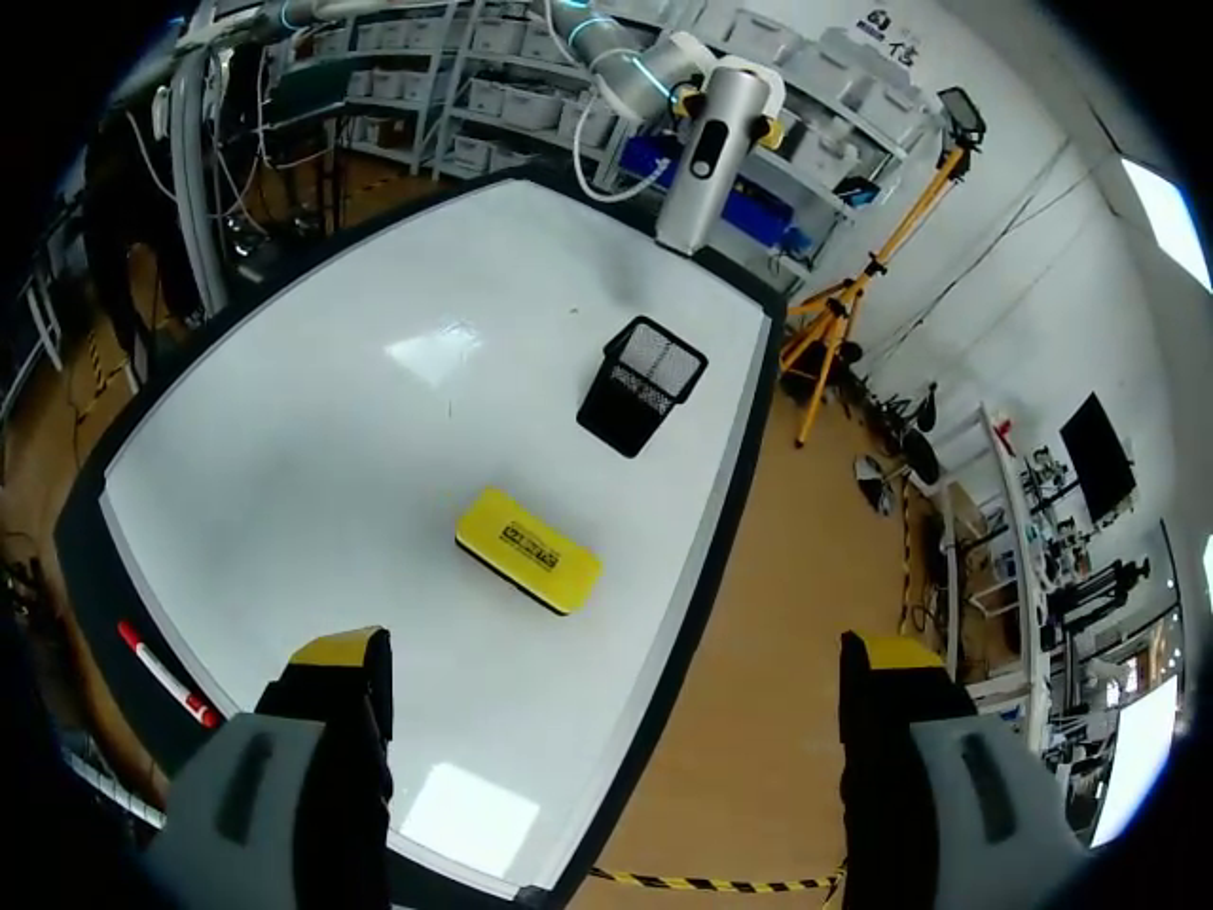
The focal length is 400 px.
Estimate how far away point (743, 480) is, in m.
0.436
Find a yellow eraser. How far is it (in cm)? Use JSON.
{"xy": [499, 531], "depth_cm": 28.2}
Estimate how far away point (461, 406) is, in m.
0.354
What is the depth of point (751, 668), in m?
1.139
